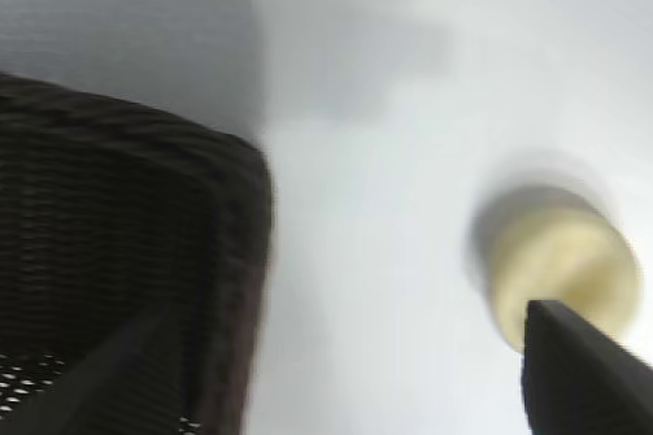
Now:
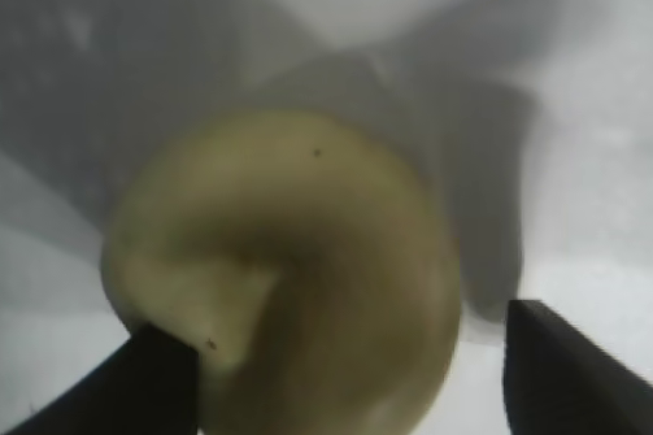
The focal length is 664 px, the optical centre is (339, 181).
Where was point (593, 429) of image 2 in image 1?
on the gripper
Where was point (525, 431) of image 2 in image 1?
on the gripper
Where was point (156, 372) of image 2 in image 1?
on the gripper
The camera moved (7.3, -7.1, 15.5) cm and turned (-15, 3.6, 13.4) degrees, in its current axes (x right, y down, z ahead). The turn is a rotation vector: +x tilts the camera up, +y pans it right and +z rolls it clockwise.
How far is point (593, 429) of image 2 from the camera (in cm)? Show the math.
In image 1: it moves with the camera, so can't triangulate
Depth by eye ≈ 8.4 cm
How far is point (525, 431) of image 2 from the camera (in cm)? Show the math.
In image 1: it moves with the camera, so can't triangulate
Depth by eye ≈ 11.0 cm
